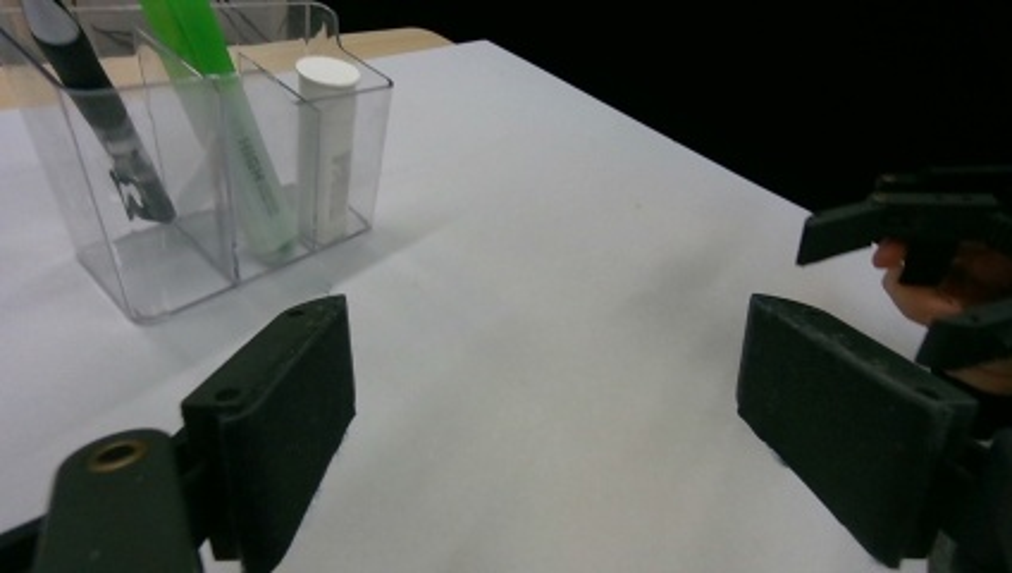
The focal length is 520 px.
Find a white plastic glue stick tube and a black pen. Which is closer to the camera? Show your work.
White plastic glue stick tube: pixel (328, 77), depth: about 22.2 cm
Black pen: pixel (58, 34), depth: about 13.4 cm
Depths: 13.4 < 22.2
Closer: black pen
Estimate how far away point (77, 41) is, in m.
0.137
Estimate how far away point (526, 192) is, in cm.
37.4
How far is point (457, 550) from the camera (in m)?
0.181
